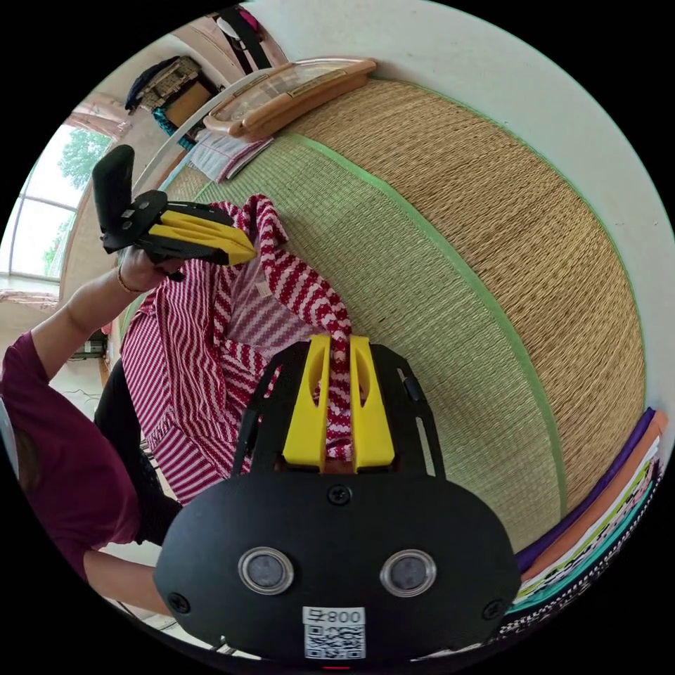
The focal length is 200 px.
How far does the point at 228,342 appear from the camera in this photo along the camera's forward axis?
0.780ft

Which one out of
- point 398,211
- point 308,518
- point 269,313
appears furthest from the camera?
point 269,313

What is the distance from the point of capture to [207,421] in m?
0.270

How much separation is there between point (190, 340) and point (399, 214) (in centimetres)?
35.6

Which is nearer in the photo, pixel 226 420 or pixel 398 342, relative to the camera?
pixel 398 342

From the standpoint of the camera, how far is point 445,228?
0.566 ft

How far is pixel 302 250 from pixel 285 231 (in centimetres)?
4.5

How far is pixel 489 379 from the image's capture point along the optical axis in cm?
15.6

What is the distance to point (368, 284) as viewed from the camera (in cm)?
19.3

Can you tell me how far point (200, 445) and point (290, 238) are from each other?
37.5 centimetres

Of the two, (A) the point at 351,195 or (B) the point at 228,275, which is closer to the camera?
(A) the point at 351,195

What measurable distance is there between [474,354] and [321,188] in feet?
0.874

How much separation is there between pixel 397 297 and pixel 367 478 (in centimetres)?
16.6

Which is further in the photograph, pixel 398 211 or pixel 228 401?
pixel 228 401

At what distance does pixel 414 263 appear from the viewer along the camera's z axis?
17.7 centimetres

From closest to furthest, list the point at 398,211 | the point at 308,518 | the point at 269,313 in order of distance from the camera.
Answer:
the point at 308,518 → the point at 398,211 → the point at 269,313

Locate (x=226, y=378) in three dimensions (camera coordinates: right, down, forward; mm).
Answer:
(-162, 51, 250)

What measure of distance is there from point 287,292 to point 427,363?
0.159m

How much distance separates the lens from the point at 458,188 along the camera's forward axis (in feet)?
0.540

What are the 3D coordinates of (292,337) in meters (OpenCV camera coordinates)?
(-0.056, -0.006, 0.222)

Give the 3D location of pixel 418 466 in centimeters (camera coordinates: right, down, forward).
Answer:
(2.6, 4.2, 5.6)

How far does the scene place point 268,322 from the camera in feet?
0.760

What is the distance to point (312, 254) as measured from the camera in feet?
0.702
